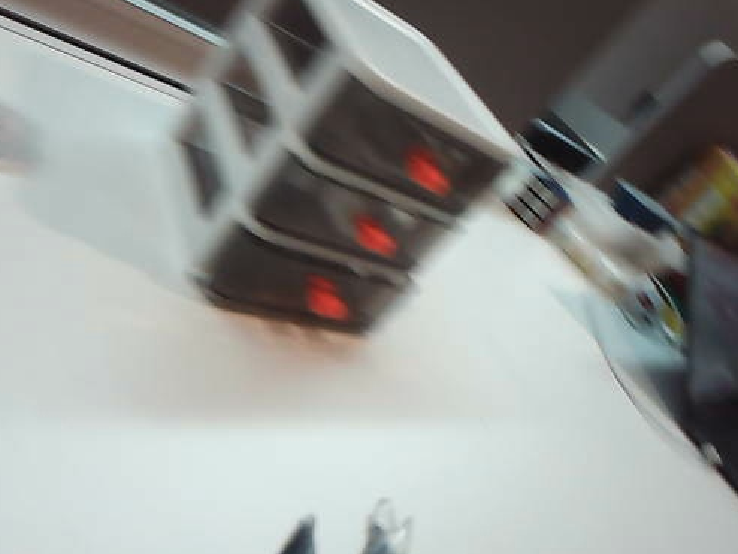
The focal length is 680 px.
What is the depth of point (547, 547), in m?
0.409
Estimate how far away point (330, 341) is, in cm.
42.7
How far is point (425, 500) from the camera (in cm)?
36.9
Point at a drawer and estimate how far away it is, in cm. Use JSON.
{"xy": [304, 205], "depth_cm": 37.0}
